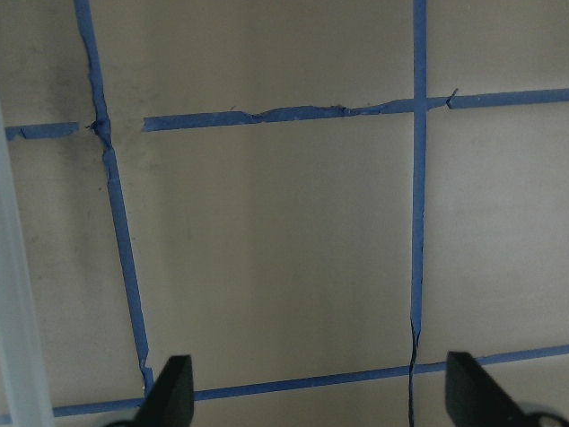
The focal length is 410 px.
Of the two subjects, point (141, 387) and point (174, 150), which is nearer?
point (174, 150)

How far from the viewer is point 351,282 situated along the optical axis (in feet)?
1.17

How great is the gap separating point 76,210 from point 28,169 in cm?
4.4

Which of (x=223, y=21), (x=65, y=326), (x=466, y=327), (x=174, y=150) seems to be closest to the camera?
(x=223, y=21)

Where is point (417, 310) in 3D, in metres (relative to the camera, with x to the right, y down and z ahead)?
(0.119, 0.087, 0.369)

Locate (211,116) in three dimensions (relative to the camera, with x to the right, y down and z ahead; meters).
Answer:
(-0.055, -0.073, 0.310)

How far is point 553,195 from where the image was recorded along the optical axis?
0.35 meters

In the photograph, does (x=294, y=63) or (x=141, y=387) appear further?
(x=141, y=387)

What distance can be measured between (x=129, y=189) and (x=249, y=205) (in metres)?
0.09

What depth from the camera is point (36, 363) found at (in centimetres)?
35.2

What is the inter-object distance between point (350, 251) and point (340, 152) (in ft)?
0.28

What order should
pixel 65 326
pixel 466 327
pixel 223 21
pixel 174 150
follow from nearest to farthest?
pixel 223 21 < pixel 174 150 < pixel 65 326 < pixel 466 327

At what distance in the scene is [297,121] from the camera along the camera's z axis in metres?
0.32

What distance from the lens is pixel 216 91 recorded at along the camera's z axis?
30.6cm

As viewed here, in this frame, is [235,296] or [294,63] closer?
[294,63]

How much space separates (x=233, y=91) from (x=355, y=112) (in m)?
0.09

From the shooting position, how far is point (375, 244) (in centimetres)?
34.9

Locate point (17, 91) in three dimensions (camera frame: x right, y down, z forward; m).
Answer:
(-0.189, -0.086, 0.295)

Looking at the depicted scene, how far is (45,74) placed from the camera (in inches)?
11.54

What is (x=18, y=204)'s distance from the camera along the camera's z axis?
31.6cm

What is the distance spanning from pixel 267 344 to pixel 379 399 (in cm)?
12.3

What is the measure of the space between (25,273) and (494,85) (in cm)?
39.8

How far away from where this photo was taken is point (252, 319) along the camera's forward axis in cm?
35.8
